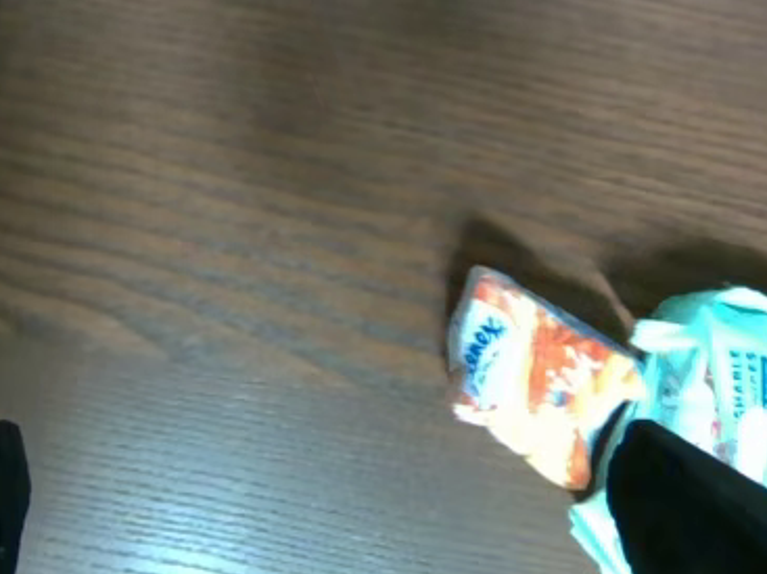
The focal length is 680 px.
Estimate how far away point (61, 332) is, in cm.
25.9
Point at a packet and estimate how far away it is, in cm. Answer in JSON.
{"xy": [732, 339], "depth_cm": 22.2}
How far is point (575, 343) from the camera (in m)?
0.224
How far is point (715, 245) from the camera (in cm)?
26.5
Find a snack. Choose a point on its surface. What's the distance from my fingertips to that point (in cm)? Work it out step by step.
Where the fingertips would meet: at (310, 458), depth ≈ 9.5 cm
Snack: at (546, 376), depth ≈ 22.0 cm
Ahead = object depth - fingertip depth = 22.0 - 9.5 = 12.5 cm
Right of the fingertips ≈ 7.5 cm
Down from the fingertips ≈ 1.8 cm
Straight-line distance = √(ahead² + right² + down²) = √(12.5² + 7.5² + 1.8²) = 14.7 cm
